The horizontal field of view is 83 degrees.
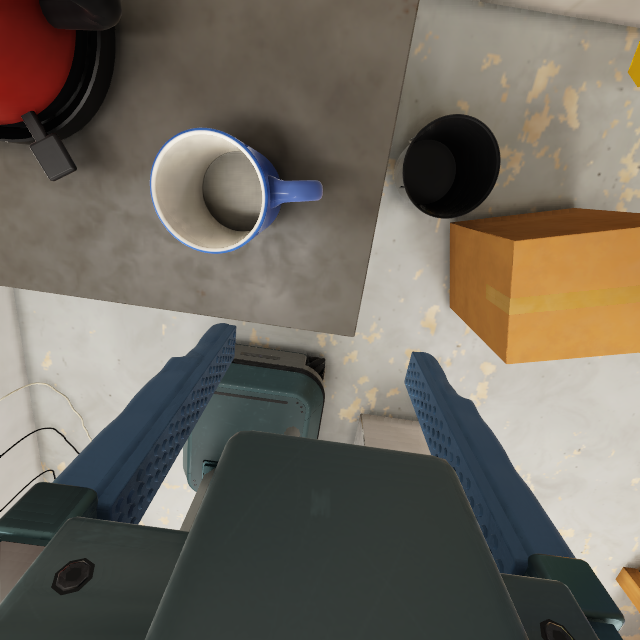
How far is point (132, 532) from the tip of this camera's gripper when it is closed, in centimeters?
11.8

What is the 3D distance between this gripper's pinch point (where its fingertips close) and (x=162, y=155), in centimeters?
17.4

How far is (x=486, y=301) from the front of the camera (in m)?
0.955

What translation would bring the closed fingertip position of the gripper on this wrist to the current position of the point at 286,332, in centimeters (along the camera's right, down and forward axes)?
(-12.7, 3.1, 118.4)

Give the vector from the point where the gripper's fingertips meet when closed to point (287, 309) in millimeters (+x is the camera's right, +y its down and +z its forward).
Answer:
(-34, -27, 200)

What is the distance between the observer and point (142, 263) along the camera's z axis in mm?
356

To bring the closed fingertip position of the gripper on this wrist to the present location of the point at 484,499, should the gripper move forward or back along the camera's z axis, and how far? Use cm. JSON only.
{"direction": "back", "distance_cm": 8.1}

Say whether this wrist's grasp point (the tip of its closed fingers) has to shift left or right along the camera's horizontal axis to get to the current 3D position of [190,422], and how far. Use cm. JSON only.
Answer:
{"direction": "left", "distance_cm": 4.3}

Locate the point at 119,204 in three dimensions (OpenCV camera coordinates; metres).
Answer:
(-0.189, -0.109, 0.337)

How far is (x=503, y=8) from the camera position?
0.995 m

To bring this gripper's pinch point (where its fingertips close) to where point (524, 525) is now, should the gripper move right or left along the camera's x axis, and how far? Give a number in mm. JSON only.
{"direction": "right", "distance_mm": 44}

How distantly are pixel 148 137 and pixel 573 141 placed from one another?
50.31 inches

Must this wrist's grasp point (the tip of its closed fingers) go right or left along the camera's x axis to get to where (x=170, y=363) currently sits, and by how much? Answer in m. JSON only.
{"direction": "left", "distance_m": 0.052}

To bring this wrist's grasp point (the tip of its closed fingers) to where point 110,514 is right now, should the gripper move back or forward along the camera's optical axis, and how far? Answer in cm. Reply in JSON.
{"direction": "back", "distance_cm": 9.7}

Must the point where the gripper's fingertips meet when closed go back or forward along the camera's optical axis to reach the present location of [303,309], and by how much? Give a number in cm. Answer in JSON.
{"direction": "forward", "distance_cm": 20.0}

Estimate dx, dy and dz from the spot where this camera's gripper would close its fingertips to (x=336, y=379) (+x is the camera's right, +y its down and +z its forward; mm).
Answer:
(64, 219, 1246)

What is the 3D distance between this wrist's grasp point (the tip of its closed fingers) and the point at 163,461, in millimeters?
87

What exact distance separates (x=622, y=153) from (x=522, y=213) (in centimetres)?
32.4

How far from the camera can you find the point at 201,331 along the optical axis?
1361 millimetres

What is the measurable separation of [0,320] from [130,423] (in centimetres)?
163.0
